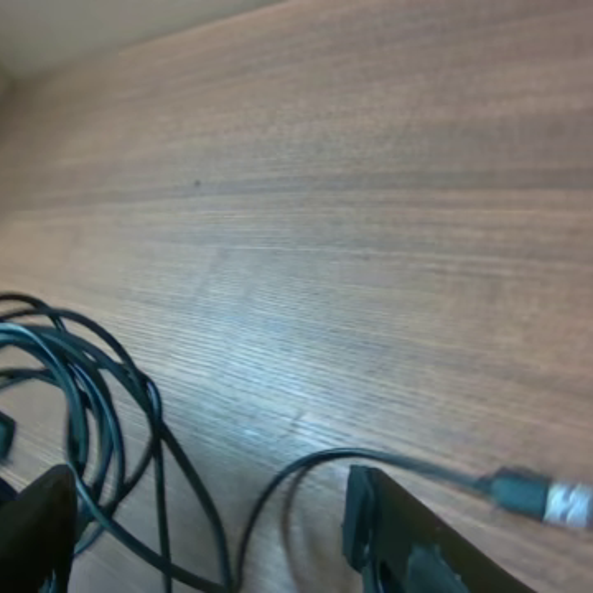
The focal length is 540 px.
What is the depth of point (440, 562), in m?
0.061
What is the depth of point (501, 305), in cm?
23.4
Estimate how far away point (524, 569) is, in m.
0.181
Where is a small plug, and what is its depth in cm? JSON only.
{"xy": [526, 493], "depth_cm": 18.7}
